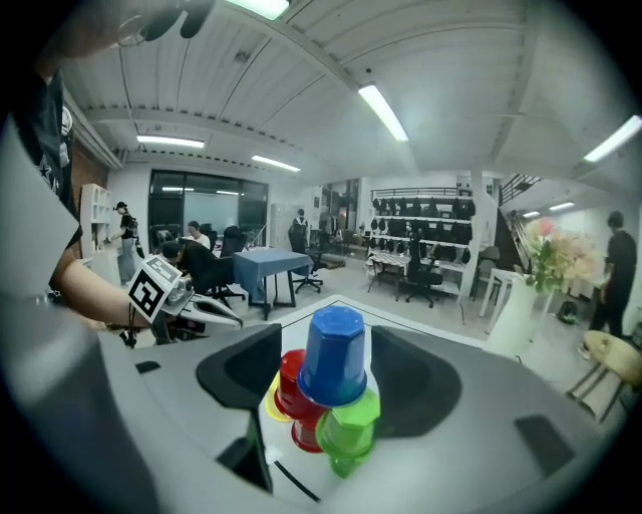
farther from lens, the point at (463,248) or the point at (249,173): point at (249,173)
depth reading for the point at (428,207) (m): 2.5
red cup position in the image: (292,386)
